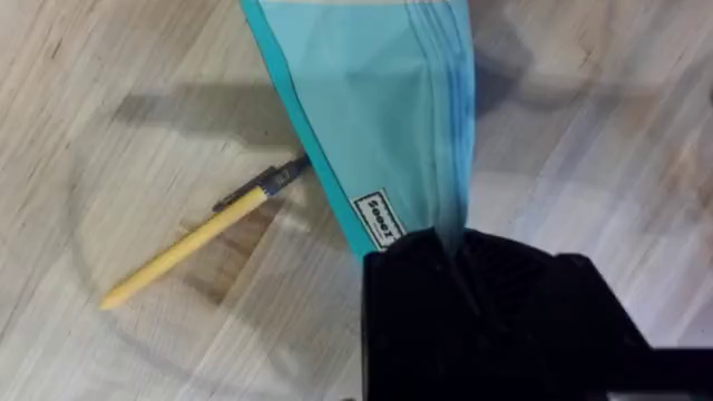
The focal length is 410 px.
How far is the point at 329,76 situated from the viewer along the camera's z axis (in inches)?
8.37

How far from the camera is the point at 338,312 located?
0.26 meters

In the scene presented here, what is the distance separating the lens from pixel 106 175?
229 mm

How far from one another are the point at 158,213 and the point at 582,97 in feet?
0.94

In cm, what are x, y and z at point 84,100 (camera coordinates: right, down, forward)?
(-14.8, -5.7, 22.3)

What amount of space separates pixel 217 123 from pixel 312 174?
0.06 m

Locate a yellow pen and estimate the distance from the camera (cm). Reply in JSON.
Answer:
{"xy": [183, 245], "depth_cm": 23.4}

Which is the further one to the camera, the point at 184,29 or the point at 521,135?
the point at 521,135

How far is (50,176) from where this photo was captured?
22.4 cm

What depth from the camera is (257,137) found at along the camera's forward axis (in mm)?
242

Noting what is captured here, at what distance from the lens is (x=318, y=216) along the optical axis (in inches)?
10.02

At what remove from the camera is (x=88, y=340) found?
0.24 meters

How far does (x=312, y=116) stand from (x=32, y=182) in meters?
0.16

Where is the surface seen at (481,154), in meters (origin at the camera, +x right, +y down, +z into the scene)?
(0.086, -0.034, 0.271)

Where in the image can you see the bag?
(368, 100)

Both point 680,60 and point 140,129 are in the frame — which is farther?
point 680,60

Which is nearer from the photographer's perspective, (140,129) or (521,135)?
(140,129)

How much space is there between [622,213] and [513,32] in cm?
15.4

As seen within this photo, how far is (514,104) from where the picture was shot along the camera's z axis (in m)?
0.27
